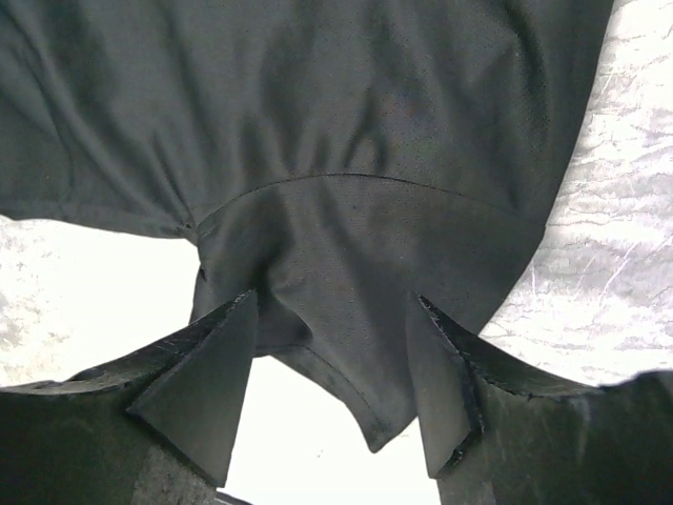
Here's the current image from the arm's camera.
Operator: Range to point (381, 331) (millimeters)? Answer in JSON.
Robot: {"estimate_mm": 229}
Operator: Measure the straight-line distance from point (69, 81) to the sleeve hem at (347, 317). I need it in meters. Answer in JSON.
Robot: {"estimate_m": 0.22}
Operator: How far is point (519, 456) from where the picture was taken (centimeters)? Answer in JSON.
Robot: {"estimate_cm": 6}
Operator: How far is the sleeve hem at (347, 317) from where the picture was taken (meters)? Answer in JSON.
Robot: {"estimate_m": 0.23}
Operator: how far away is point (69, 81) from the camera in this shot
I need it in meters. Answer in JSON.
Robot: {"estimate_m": 0.25}
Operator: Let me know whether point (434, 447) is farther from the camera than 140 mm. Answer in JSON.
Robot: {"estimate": false}
